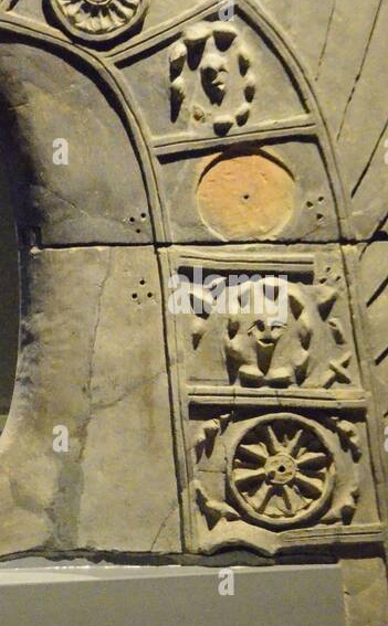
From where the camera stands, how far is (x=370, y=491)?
2965mm

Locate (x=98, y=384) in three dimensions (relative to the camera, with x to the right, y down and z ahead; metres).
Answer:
(-0.15, 0.11, 2.89)

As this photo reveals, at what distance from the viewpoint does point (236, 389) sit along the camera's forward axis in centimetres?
294

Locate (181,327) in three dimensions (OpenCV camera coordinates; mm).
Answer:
(-19, 23, 2929)

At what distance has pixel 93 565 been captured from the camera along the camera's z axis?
9.38ft

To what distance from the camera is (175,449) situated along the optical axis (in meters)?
2.89

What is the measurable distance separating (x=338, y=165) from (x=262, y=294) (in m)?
0.25

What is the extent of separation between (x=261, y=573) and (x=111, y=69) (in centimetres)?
84

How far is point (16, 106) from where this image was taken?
115 inches

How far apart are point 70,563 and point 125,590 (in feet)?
0.50

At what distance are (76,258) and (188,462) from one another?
0.37 metres

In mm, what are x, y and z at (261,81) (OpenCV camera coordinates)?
(110, -379, 2995)

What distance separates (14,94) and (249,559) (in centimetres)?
83

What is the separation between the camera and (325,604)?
114 inches

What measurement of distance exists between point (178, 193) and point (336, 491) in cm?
55

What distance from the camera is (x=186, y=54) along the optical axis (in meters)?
2.97

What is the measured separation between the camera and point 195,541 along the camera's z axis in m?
2.88

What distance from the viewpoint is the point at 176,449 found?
289 cm
